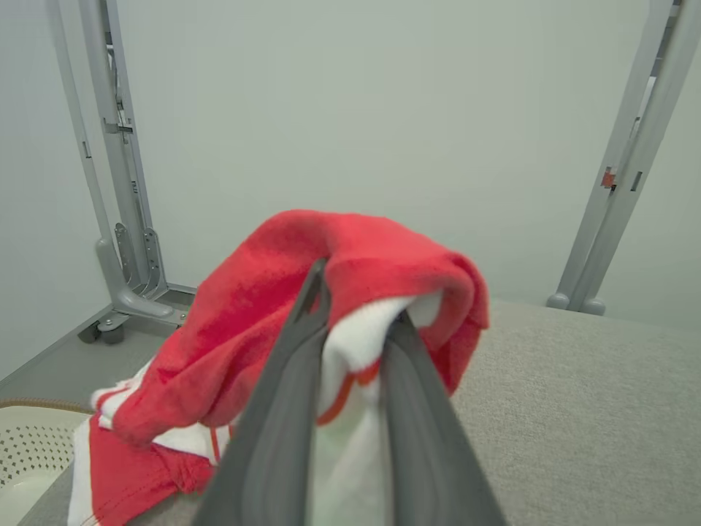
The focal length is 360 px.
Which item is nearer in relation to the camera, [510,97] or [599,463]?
[599,463]

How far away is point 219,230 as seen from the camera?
0.852 metres

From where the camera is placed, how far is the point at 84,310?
2.491ft

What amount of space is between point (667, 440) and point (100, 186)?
96.8 cm

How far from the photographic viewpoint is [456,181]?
68.1 cm

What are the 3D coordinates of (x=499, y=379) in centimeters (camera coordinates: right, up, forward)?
(13.3, -10.4, 32.6)

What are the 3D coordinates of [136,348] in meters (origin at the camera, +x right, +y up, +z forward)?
(-0.523, -0.210, 0.848)

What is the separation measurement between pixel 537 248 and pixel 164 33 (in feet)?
2.795

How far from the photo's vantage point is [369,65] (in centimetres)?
62.4

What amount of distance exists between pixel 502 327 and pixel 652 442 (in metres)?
0.156

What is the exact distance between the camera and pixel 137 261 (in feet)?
3.011

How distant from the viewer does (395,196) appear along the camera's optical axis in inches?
28.35

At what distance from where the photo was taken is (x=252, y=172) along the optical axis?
76.6cm

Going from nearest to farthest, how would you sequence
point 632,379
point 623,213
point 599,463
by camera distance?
1. point 599,463
2. point 632,379
3. point 623,213

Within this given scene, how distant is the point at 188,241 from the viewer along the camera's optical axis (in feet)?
2.911

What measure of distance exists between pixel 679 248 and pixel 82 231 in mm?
1168

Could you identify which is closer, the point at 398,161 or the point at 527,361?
the point at 527,361

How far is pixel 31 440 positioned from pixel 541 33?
1.038m

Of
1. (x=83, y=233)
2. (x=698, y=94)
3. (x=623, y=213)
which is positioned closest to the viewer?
(x=698, y=94)

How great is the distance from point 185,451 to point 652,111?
778 mm

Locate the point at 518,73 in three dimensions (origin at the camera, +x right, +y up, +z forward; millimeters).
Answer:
(277, 314, 582)

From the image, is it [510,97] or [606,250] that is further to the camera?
[606,250]

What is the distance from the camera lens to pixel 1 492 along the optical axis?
20.48 inches
